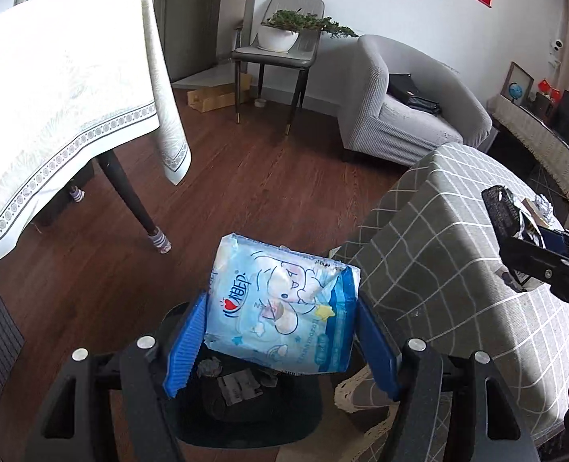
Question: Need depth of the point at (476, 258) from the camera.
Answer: Estimated at 6.2in.

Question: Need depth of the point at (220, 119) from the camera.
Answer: Estimated at 51.8in.

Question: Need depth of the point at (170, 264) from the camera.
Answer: Estimated at 26.7in.

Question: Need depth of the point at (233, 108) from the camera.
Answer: Estimated at 56.6in.

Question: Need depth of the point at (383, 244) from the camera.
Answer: Estimated at 10.4in.

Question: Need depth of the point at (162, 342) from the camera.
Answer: Estimated at 2.9in.

